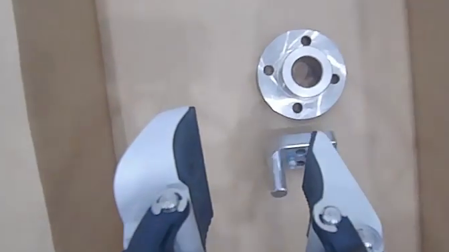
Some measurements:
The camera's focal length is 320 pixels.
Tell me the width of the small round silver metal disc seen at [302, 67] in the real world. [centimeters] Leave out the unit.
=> 5.5
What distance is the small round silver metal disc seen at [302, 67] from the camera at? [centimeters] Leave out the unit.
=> 20.0
